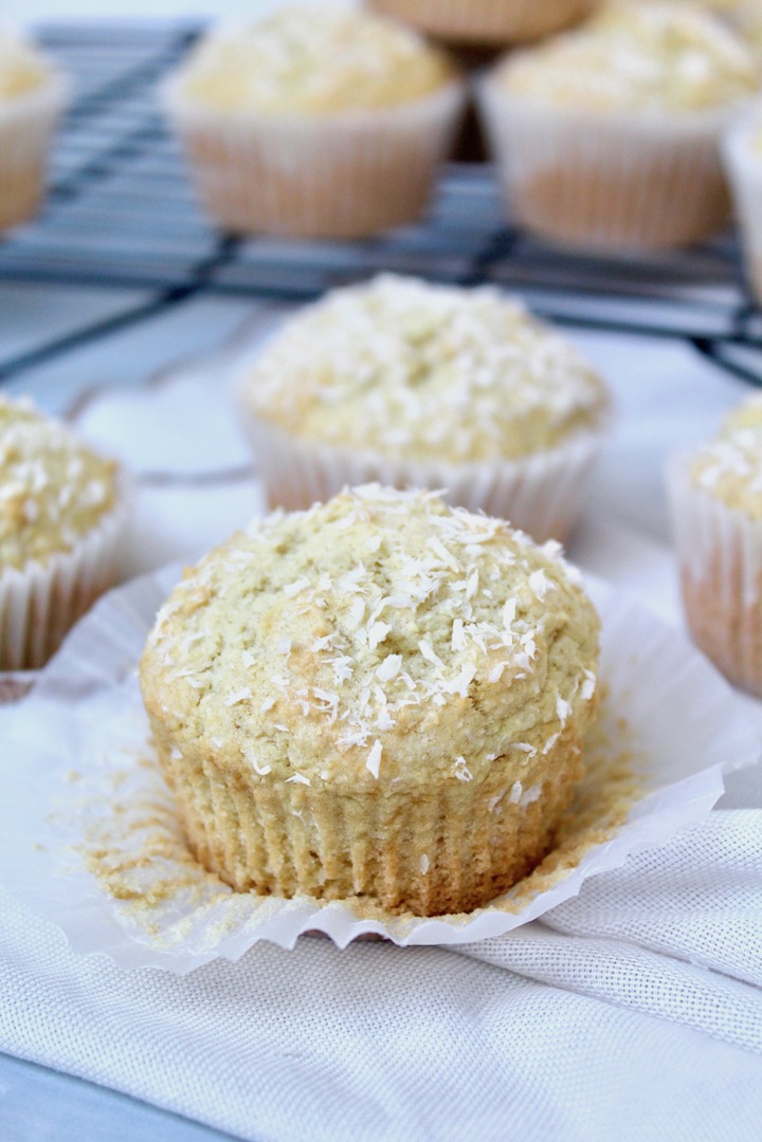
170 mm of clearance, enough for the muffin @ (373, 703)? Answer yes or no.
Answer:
Yes
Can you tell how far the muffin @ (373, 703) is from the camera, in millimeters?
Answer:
Somewhere near 291 mm.
